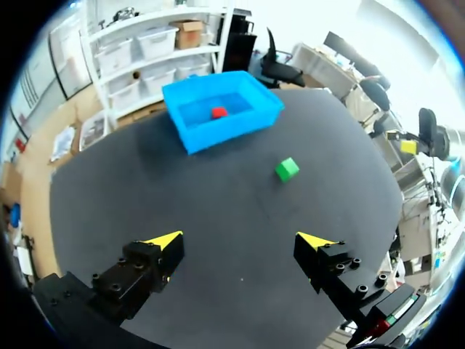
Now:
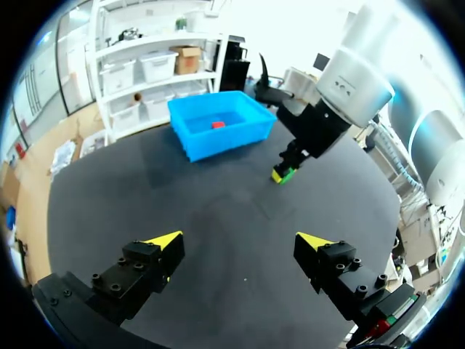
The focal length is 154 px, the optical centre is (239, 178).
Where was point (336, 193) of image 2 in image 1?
[340, 188]
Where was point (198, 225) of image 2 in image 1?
[198, 223]
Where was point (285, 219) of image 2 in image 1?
[285, 216]
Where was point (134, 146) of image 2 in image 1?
[131, 137]
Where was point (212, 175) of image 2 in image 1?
[212, 169]
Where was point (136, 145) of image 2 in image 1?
[133, 135]
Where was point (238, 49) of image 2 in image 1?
[244, 22]
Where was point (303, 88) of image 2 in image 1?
[312, 64]
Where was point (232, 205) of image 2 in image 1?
[232, 202]
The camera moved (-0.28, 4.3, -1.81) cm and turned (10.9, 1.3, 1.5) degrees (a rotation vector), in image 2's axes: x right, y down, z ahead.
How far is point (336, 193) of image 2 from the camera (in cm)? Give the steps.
In image 1: (340, 188)
Lens distortion: too large to triangulate
Depth by eye ~ 34.7 cm
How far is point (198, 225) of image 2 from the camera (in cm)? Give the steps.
In image 1: (198, 223)
Lens distortion: small
Corrected for the turn = (198, 223) rotated by (-10.9, -1.3, -1.5) degrees = (192, 259)
Parallax in y = 259 - 225 = 34 px
Pixels from centre = 259 - 178 = 81 px
Depth = (focal length * move down - pixels from centre * move ahead) / parallax = (154 * 4.3 - 81 * (-1.81)) / 34 = (662.2 - (-146.61)) / 34 = 808.81 / 34 = 23.8 cm
